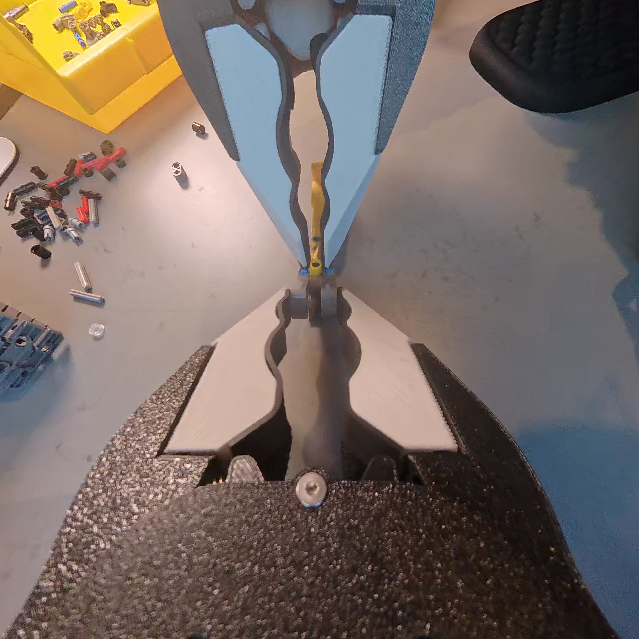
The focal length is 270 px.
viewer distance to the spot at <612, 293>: 170 mm
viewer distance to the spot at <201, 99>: 106 mm
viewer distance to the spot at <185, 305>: 181 mm
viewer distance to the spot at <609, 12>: 238 mm
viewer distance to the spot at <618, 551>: 125 mm
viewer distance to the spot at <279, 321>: 106 mm
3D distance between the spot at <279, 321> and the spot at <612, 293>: 212 mm
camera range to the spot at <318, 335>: 170 mm
